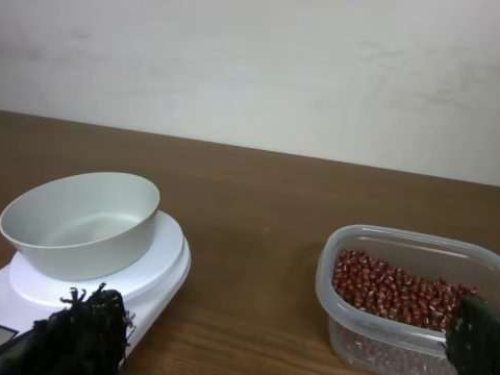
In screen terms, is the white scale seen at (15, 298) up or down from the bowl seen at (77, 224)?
down

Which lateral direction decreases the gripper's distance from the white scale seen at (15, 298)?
left

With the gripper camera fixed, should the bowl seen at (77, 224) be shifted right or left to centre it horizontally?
right

